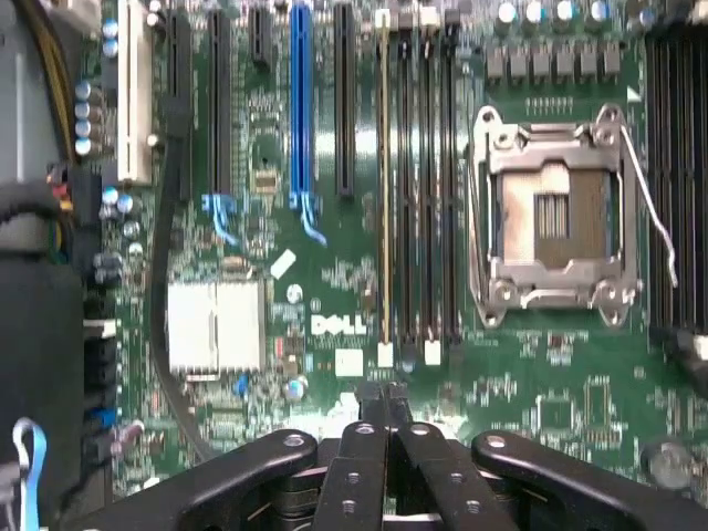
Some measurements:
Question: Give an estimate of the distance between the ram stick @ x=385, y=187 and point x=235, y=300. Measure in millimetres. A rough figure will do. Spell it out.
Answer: Eighty-nine millimetres.

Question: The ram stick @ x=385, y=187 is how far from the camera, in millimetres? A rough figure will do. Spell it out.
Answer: Two hundred five millimetres.

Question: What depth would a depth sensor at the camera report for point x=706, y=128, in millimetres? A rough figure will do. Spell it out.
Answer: One hundred ninety-five millimetres.

